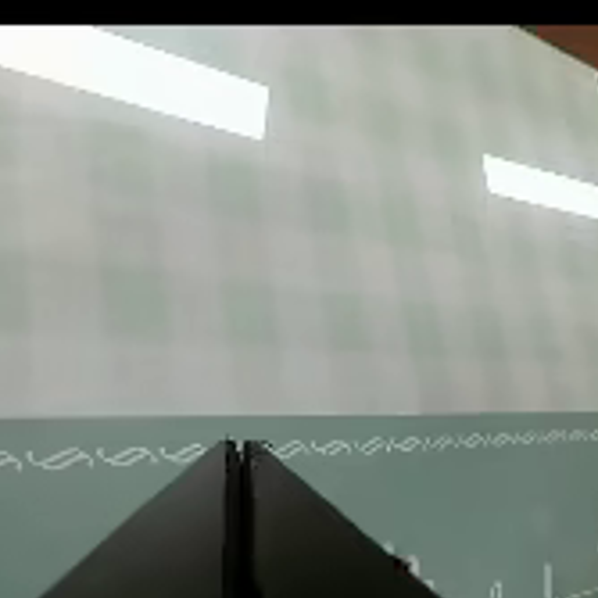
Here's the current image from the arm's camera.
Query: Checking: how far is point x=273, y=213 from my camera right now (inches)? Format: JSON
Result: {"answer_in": 20.5}
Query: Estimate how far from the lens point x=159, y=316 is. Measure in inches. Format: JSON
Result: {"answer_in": 17.1}
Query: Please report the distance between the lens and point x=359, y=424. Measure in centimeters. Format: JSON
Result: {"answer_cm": 51.3}
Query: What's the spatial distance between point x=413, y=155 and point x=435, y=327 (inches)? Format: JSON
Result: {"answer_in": 5.3}
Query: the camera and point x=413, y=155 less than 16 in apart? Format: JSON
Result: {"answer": false}
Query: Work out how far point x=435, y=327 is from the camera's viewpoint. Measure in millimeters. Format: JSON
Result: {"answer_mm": 598}
